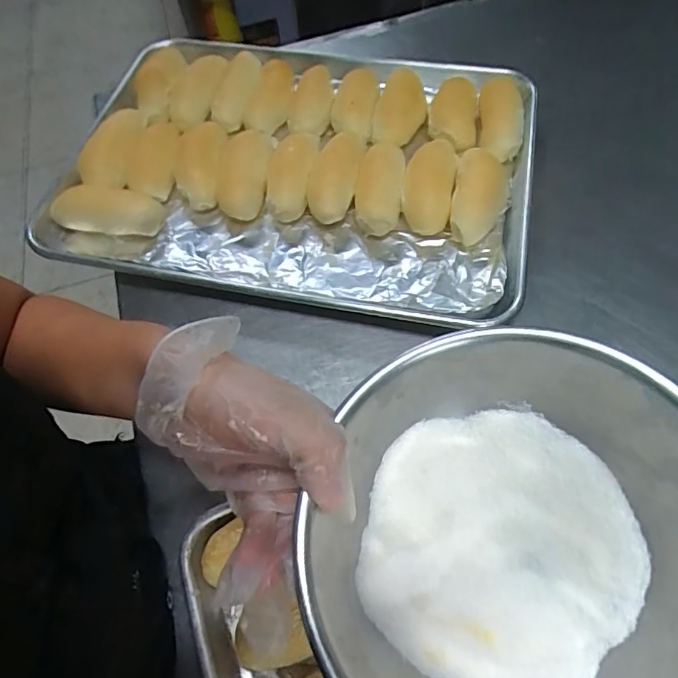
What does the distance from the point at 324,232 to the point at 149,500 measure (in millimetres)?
277

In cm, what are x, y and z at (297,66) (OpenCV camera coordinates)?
(-5.0, -32.5, 59.3)

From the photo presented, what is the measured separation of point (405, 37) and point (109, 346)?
0.611 metres

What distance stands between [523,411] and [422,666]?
0.417 feet

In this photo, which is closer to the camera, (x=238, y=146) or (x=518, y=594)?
(x=518, y=594)

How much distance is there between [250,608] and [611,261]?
412mm

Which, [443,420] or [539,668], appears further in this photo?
[443,420]

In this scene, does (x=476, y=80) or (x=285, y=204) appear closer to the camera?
(x=285, y=204)

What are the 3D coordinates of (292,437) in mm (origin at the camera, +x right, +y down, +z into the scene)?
(-19, 40, 200)

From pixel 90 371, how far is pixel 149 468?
12.2cm

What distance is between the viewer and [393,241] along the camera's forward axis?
46.5cm

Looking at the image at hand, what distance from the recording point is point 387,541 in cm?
24.1

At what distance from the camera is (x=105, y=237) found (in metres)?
0.490

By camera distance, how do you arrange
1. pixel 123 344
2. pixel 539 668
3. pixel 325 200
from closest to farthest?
pixel 539 668
pixel 123 344
pixel 325 200

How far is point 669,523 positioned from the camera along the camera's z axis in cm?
21.6

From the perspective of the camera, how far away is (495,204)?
457 millimetres

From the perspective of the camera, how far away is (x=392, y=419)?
9.89 inches

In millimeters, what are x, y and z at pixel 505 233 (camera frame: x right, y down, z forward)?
(150, -95, 448)

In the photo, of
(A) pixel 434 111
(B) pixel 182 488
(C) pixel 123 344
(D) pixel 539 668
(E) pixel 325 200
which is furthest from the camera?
(A) pixel 434 111

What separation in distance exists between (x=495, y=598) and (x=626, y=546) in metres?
0.064

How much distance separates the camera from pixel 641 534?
0.227 metres

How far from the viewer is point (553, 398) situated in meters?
0.246

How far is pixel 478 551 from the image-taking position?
0.785 feet
